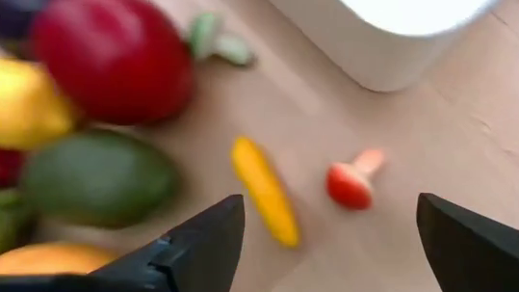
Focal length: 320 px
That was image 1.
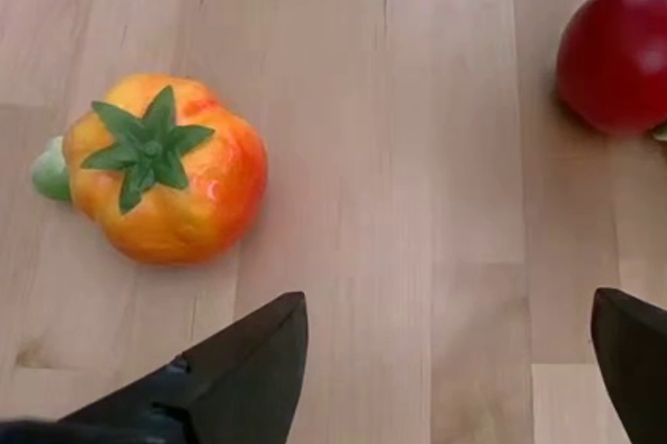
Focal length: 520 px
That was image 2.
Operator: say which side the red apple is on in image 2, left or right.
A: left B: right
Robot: B: right
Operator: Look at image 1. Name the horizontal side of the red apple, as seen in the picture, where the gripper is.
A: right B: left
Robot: A: right
